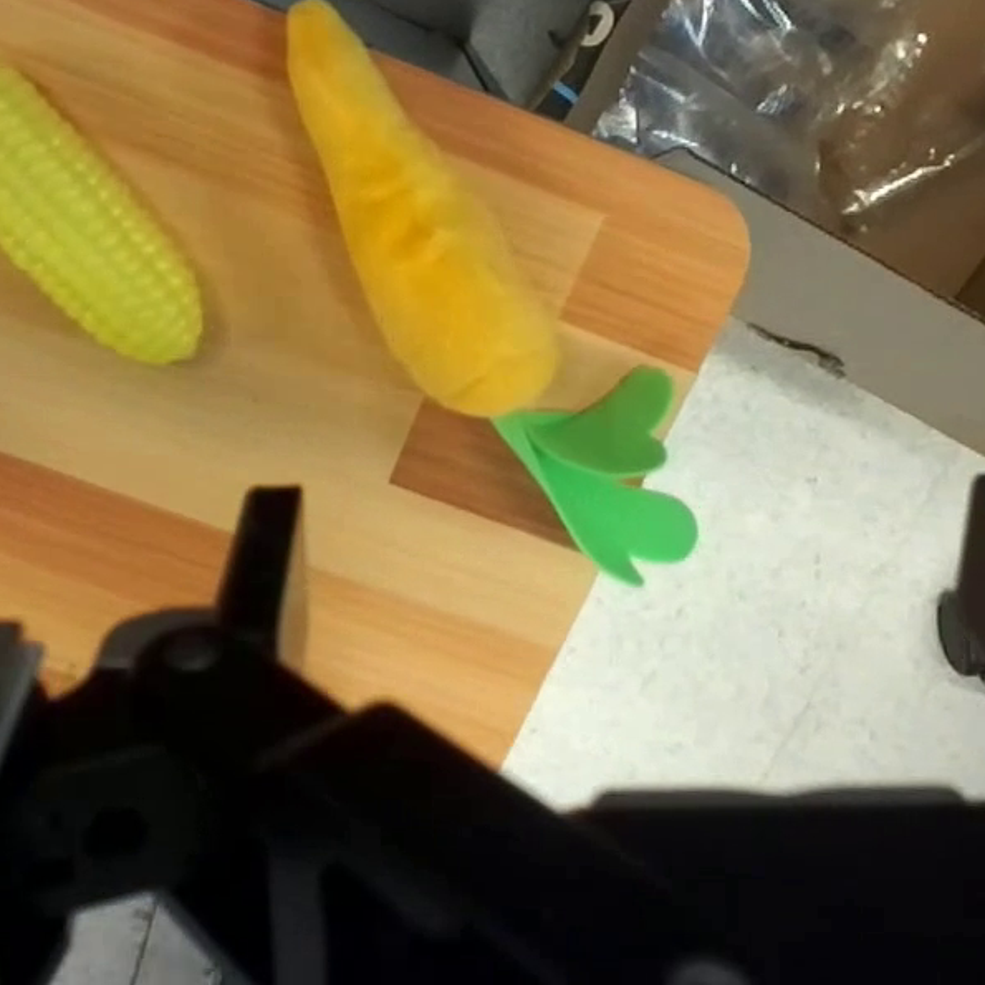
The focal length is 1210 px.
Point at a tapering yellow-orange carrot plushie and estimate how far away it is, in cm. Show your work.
Location: (467, 325)
Edges: (288, 24), (516, 409)
Apparent size = sqrt((516 - 288)^2 + (409 - 24)^2) = 447 px
True size ≈ 10.7 cm
Distance = focal length * true size / apparent size = 1210 * 10.7 / 447 = 29.0 cm
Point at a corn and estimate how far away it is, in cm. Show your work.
Location: (4, 151)
Edges: (3, 251), (103, 159)
Apparent size = sqrt((103 - 3)^2 + (251 - 159)^2) = 136 px
True size ≈ 3.2 cm
Distance = focal length * true size / apparent size = 1210 * 3.2 / 136 = 28.5 cm
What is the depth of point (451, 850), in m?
0.079
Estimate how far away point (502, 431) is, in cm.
31.6
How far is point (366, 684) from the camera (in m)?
0.355
